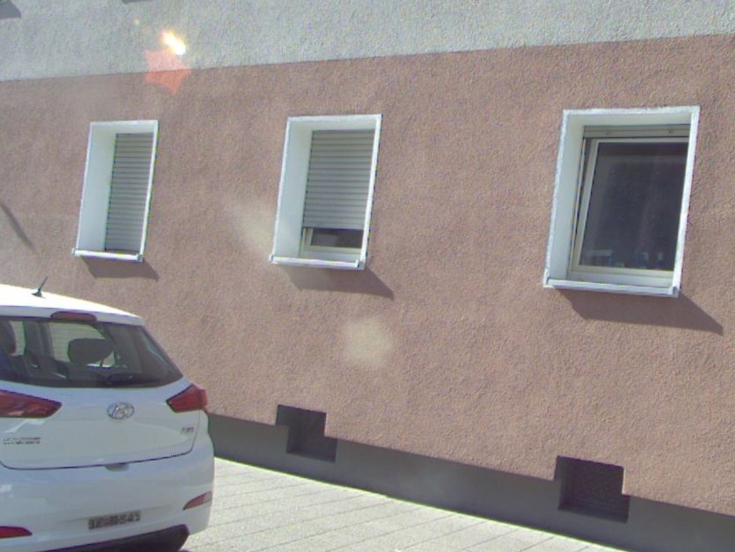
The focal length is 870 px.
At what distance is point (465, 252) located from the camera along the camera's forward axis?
7.20 metres

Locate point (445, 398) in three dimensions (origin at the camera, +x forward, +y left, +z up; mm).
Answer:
(7156, -656, -976)

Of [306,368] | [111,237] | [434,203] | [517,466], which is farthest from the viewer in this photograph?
[111,237]

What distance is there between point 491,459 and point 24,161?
6.83 metres

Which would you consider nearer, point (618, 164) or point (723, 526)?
point (723, 526)

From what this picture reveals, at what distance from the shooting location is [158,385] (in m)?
4.70

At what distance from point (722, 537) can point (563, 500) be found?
1.28m

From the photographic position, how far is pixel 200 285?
8962 mm

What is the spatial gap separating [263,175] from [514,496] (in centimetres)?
381

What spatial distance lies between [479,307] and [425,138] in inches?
59.6

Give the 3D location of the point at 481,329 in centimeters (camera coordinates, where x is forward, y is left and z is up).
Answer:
(706, -94, -42)

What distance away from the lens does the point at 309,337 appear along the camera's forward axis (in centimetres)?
806

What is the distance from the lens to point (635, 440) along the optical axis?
620cm

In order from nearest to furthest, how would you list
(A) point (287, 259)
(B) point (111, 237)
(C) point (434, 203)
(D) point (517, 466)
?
(D) point (517, 466), (C) point (434, 203), (A) point (287, 259), (B) point (111, 237)

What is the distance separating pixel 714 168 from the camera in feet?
20.1

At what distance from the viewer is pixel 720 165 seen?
610 cm

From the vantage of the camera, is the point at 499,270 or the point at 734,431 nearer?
the point at 734,431

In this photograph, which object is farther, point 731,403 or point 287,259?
point 287,259

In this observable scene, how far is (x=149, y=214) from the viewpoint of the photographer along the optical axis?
9.43 metres

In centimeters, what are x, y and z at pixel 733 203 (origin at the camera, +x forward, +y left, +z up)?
(602, -261, 50)

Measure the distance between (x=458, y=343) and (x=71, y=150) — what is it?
5.41 metres

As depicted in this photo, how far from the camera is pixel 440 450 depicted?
7.12m

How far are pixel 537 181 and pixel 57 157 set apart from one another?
597cm
